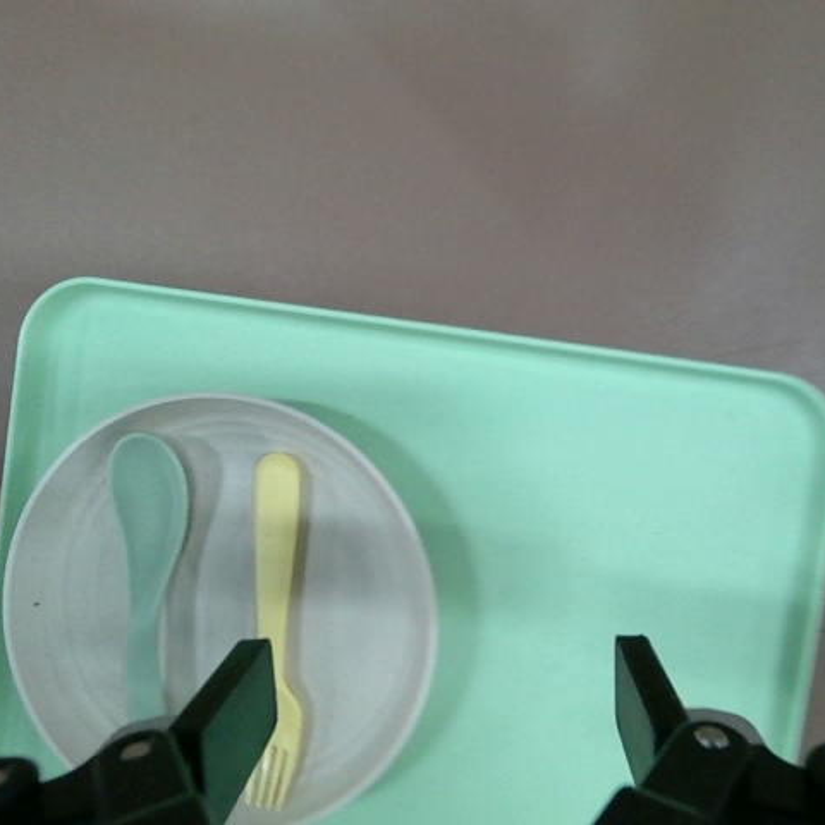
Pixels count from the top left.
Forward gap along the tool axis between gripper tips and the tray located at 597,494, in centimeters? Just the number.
13.6
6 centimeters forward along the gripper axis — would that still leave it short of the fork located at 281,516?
yep
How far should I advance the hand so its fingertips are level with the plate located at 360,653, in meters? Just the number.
0.138
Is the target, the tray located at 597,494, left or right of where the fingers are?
right
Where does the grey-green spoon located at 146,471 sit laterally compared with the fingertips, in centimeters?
left by 13.9
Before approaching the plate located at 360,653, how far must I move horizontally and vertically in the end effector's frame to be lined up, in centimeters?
left by 4.8, then down by 6.7
